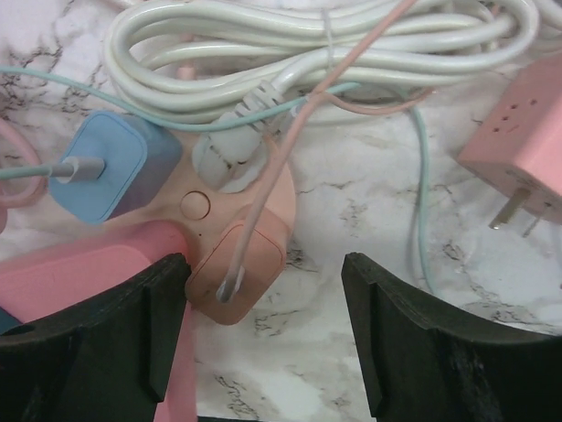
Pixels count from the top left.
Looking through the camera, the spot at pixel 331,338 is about 21.9 centimeters away.
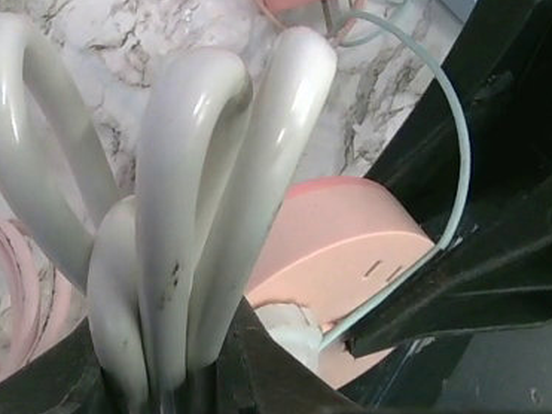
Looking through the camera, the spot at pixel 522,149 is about 22.0 centimeters away.
